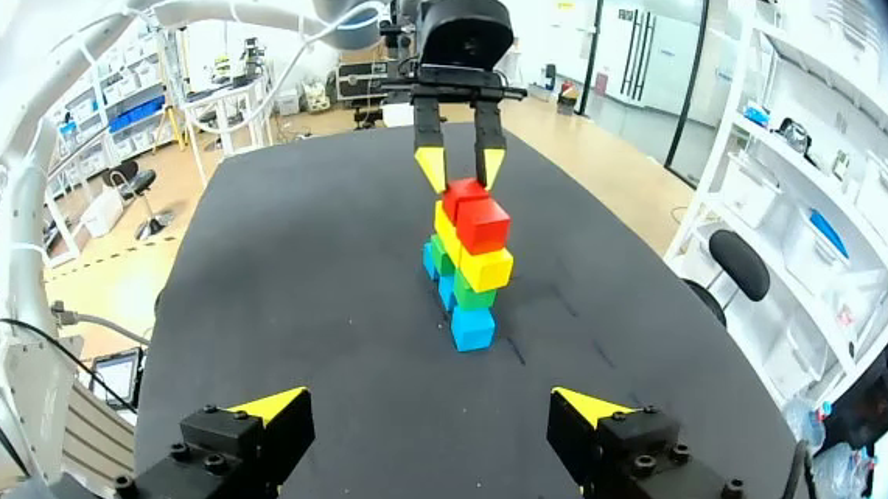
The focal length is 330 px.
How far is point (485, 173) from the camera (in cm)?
26.2
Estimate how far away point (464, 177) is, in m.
0.53
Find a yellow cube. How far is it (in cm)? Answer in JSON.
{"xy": [485, 272], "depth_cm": 25.0}
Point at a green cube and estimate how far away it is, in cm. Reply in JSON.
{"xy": [468, 300], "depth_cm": 27.6}
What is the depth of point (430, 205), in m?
0.46
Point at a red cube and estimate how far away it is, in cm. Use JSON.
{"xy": [482, 219], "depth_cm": 23.3}
